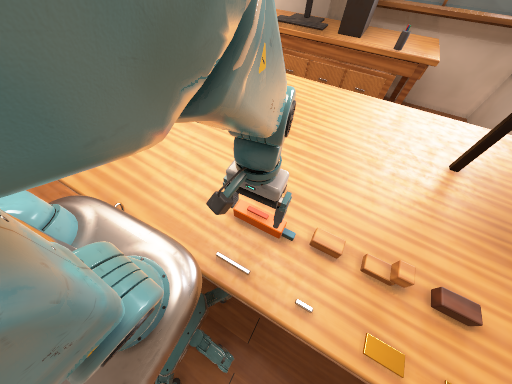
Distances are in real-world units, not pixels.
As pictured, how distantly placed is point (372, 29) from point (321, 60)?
670 mm

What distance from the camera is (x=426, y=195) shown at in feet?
2.58

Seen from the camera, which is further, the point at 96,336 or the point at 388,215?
the point at 388,215

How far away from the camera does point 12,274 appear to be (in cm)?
5.4

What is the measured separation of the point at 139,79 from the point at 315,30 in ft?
8.70

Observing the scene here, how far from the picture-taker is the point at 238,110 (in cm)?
7.4

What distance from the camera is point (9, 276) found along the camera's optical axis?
5.3 centimetres

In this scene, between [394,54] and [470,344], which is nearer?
[470,344]

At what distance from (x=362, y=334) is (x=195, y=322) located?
0.76 metres

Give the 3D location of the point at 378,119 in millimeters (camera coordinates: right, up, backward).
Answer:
(682, 403, -1092)

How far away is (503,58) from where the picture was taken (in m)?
2.09

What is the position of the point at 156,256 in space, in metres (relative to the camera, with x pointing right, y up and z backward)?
(-0.217, -0.141, -0.429)

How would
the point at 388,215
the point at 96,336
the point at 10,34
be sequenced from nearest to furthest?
the point at 10,34
the point at 96,336
the point at 388,215

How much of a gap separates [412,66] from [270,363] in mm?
2571

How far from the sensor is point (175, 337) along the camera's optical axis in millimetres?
373

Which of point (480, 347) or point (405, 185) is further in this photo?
point (405, 185)

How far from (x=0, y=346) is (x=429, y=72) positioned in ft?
11.81

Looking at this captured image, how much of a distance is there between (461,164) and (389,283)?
681 mm

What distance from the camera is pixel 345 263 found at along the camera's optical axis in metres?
0.61

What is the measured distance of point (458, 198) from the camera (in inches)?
30.79

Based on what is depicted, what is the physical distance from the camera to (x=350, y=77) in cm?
204.2

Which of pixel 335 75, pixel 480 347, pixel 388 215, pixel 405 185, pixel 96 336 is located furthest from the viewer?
pixel 335 75

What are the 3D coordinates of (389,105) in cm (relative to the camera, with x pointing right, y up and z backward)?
(80.6, 52.2, -118.5)
